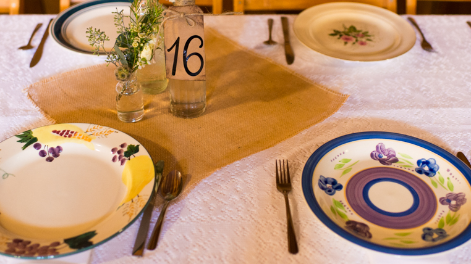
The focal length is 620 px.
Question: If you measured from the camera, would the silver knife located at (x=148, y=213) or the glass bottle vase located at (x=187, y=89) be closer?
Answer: the silver knife

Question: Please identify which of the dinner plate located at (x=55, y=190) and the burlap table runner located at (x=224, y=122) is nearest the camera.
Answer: the dinner plate

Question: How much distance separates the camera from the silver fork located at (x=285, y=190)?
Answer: 961 millimetres

